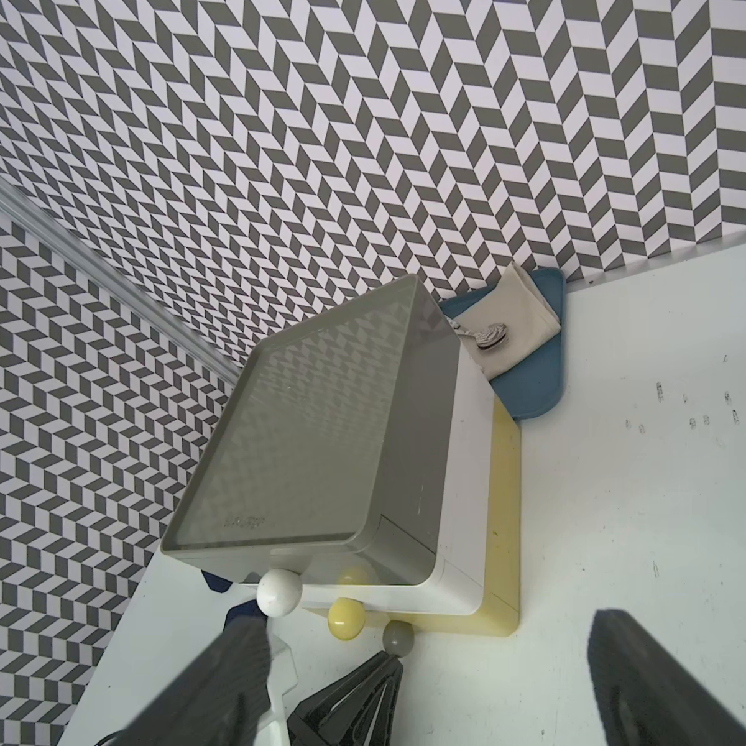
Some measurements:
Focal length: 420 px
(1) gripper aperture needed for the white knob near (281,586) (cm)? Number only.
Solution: 2.8
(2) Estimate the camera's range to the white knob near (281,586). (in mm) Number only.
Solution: 262
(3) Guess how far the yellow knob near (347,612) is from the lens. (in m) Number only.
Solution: 0.308
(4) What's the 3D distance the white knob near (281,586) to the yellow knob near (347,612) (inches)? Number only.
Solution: 2.7
